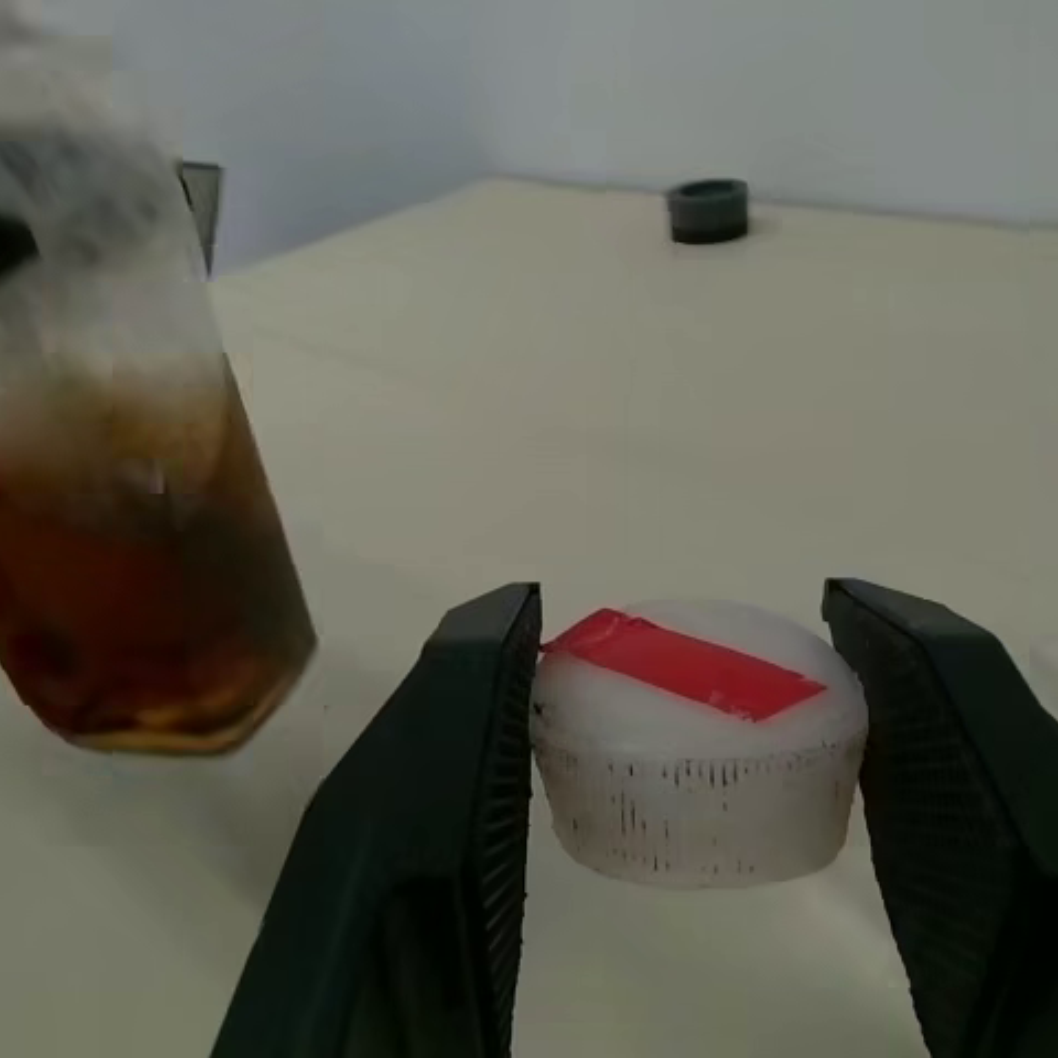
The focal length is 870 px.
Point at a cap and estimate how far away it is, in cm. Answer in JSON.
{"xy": [697, 748], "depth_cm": 7.7}
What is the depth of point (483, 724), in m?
0.07
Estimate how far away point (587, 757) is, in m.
0.08
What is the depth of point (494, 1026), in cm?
6.4
